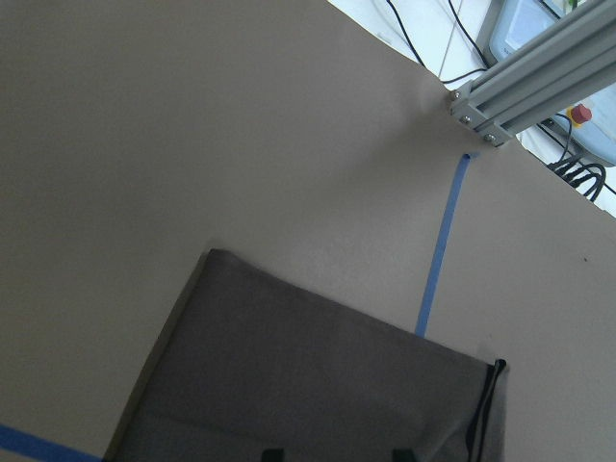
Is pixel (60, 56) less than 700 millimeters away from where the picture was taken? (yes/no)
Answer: Yes.
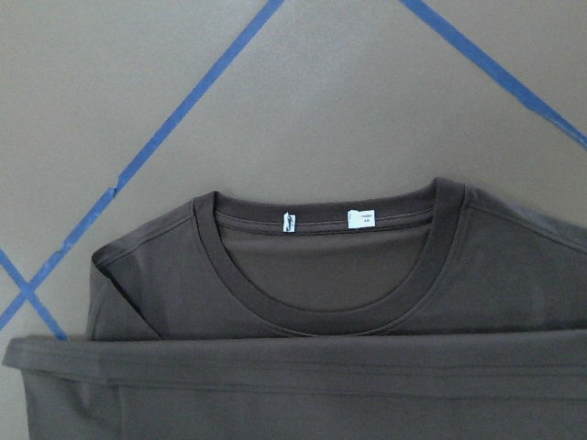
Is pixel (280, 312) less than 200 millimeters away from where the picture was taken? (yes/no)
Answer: No.
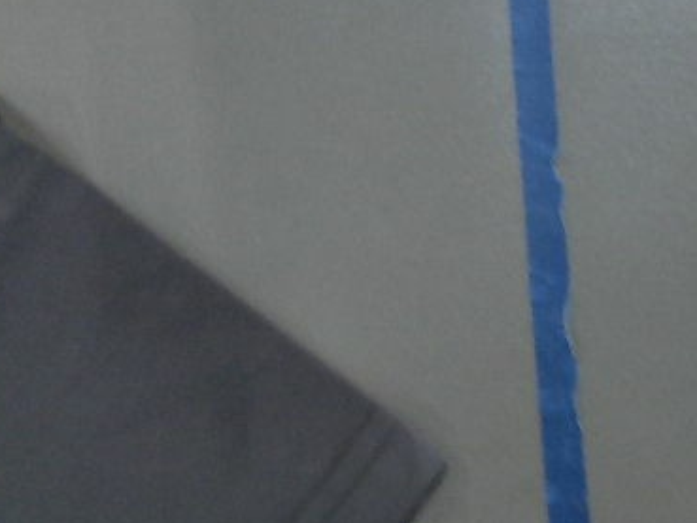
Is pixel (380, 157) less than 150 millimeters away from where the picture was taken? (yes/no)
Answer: No.
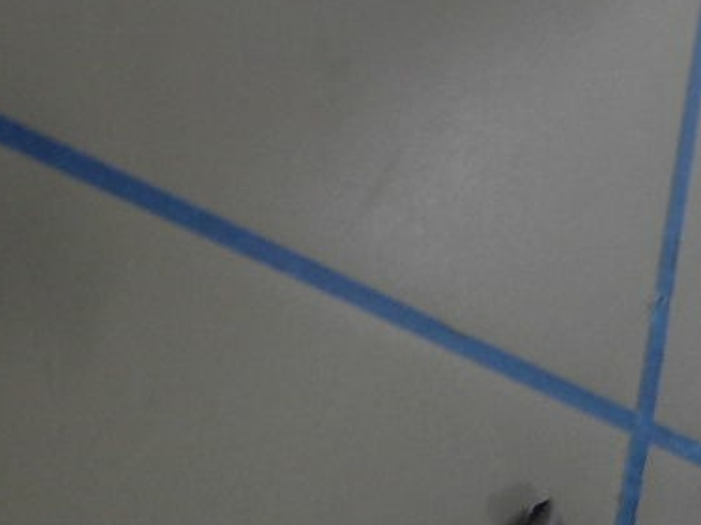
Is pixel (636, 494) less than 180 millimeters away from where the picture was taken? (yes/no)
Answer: No.
